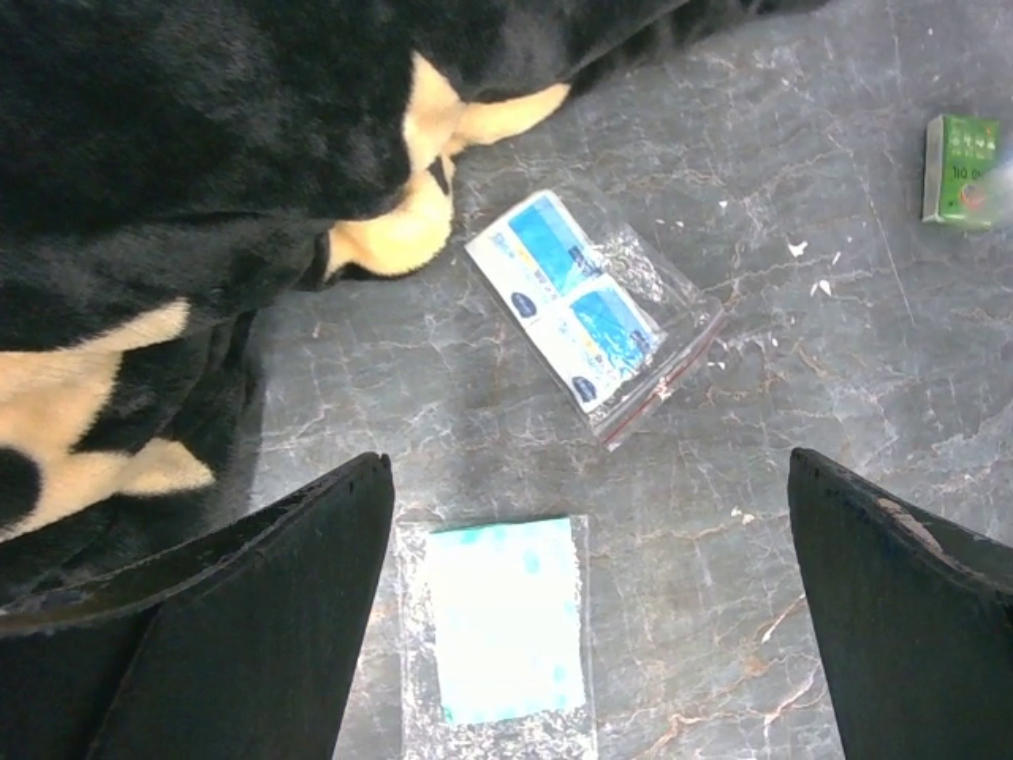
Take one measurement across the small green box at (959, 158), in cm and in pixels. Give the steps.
Real size ≈ 5.8 cm
Edge pixels: (954, 225), (963, 118)
Size in pixels = √((963 − 954)² + (225 − 118)²) = 107 px
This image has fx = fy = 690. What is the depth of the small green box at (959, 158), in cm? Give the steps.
Distance = focal length × real size ÷ size in pixels = 690 × 5.8 ÷ 107 = 37.4 cm
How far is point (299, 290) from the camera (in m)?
0.29
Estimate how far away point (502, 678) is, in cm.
31.6
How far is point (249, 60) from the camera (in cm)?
18.7
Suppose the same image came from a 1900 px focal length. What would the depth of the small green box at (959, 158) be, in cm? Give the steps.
Distance = focal length × real size ÷ size in pixels = 1900 × 5.8 ÷ 107 = 103.0 cm
